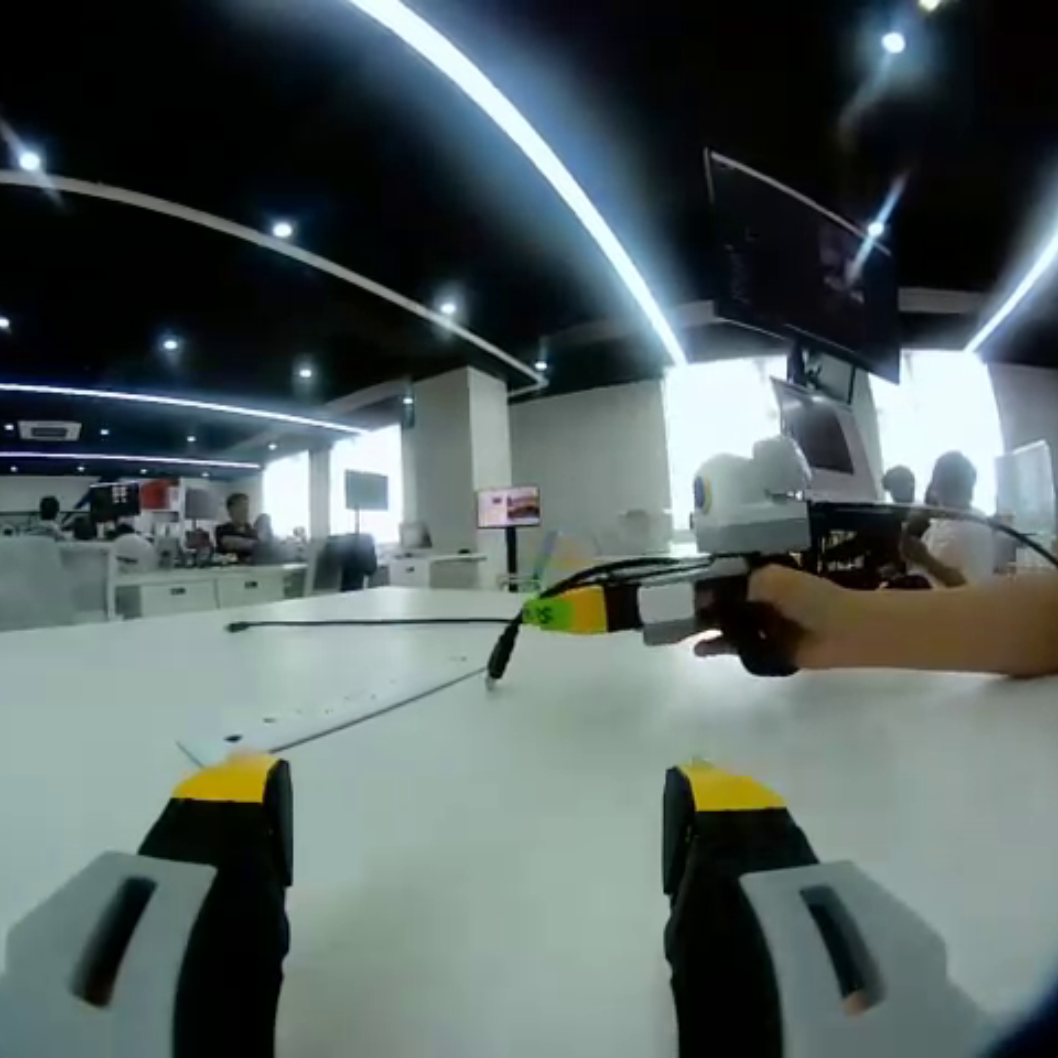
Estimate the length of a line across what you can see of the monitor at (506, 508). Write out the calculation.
Real span ≈ 55.4 cm
Endpoints: (479, 508), (538, 508)
Span in the image = 538 − 479 = 59 px
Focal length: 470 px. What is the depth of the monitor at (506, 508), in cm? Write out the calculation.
Depth = focal length × real span ÷ span in the image = 470 × 55.4 ÷ 59 = 441.3 cm
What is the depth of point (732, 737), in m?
0.21
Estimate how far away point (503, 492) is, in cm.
421.1
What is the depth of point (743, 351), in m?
3.69
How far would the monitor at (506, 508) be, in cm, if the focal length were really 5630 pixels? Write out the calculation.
Depth = focal length × real span ÷ span in the image = 5630 × 55.4 ÷ 59 = 5286.5 cm
